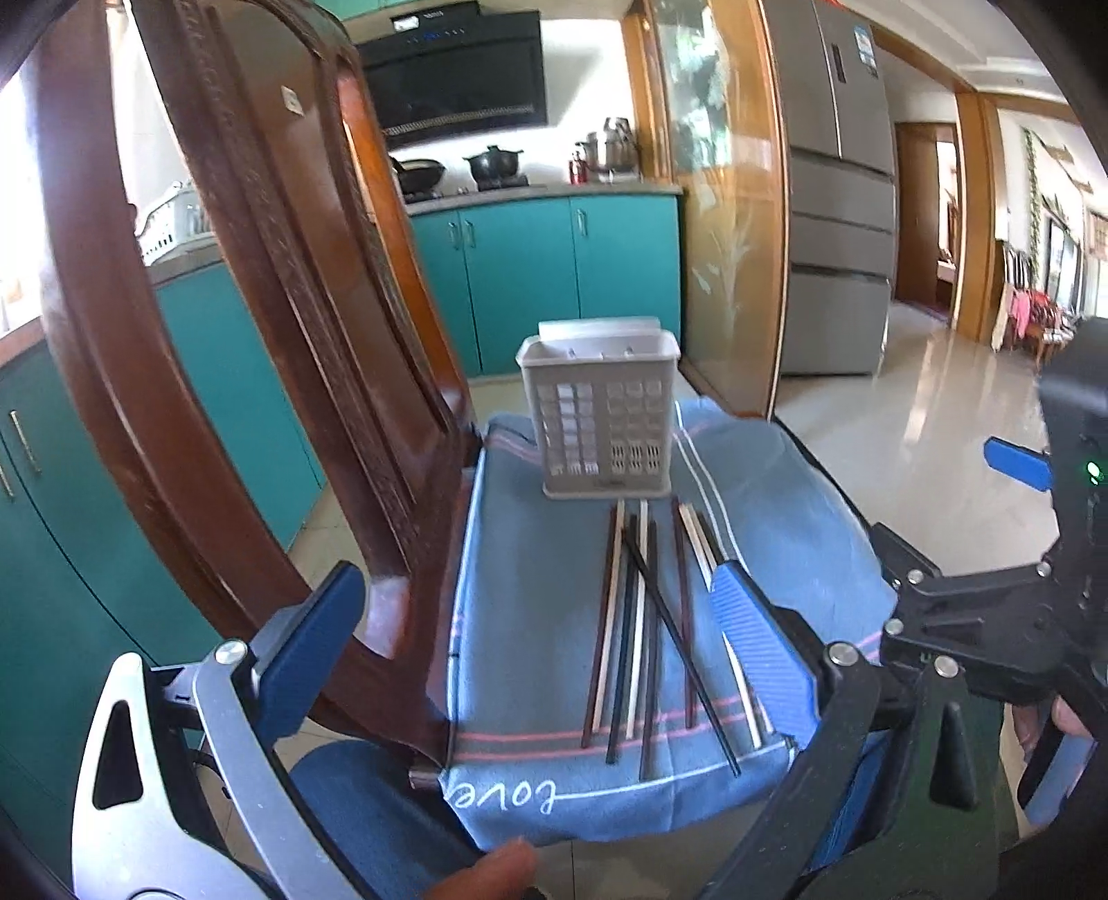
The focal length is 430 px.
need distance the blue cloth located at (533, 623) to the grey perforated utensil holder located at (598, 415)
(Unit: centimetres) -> About 19.1cm, straight-line.
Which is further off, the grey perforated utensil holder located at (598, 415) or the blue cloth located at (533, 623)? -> My answer is the grey perforated utensil holder.
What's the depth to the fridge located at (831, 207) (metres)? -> I'd estimate 1.188m.
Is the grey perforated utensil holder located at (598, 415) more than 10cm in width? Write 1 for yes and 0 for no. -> 1
